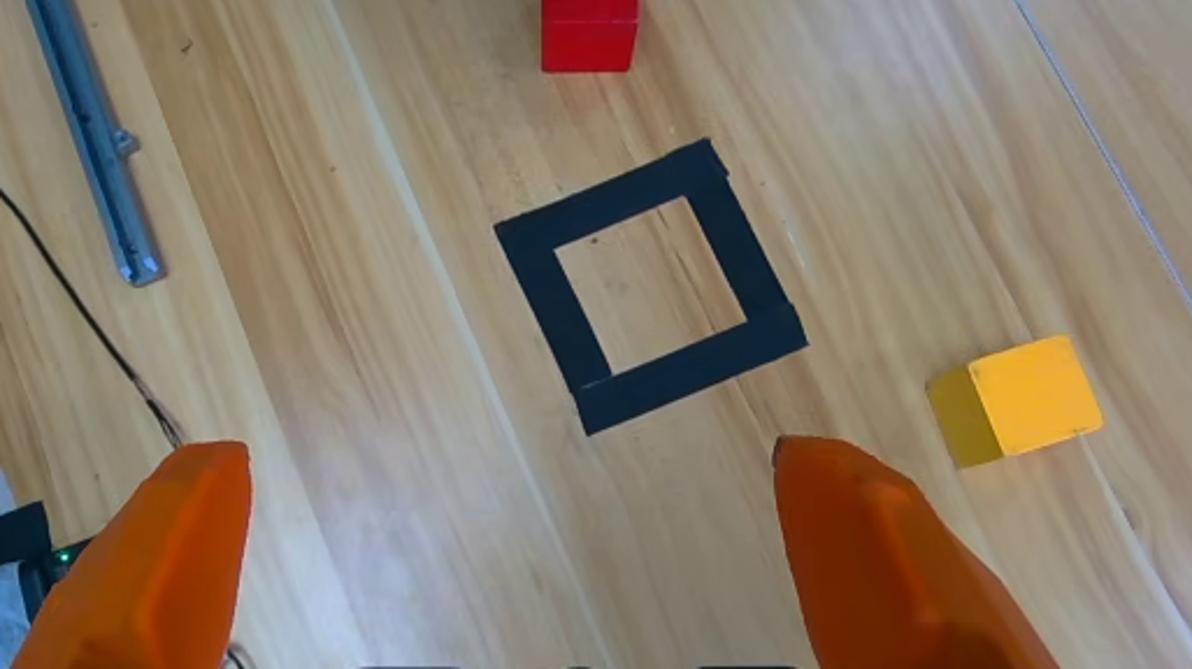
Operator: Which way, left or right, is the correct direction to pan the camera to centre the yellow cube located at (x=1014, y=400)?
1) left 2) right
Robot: 2
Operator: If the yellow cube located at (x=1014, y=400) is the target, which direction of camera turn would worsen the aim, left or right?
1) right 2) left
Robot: 2
